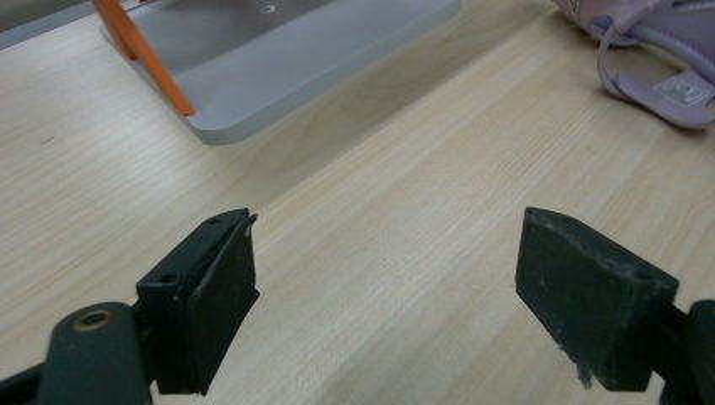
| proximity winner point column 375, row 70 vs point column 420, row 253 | point column 420, row 253 |
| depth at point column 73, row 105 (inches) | 10.6 |
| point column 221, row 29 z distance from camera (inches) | 12.3 |
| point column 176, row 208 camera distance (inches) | 7.6 |
